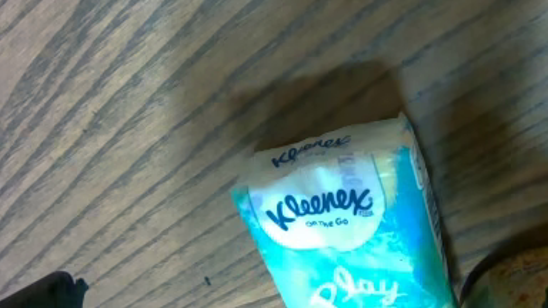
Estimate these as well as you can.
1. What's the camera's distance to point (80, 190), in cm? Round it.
About 18 cm
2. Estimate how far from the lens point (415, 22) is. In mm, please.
About 124 mm
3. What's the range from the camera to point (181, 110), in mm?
About 154 mm
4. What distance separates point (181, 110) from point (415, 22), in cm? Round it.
About 8 cm
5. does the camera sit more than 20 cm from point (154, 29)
No
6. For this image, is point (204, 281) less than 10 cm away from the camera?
No
